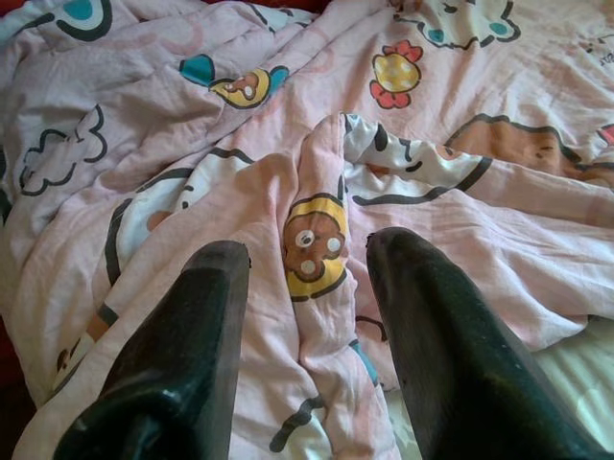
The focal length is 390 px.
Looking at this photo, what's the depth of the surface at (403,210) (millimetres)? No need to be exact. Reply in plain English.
Close to 376 millimeters.
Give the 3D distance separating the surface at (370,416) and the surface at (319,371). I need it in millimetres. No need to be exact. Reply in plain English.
Roughly 49 millimeters.
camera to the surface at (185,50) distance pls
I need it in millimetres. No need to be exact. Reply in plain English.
I'd estimate 414 millimeters.
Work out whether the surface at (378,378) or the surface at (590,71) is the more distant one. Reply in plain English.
That would be the surface at (590,71).
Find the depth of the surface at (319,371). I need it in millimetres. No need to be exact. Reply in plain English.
Estimated at 266 millimeters.
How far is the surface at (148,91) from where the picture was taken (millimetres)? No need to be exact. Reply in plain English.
About 387 millimeters from the camera.
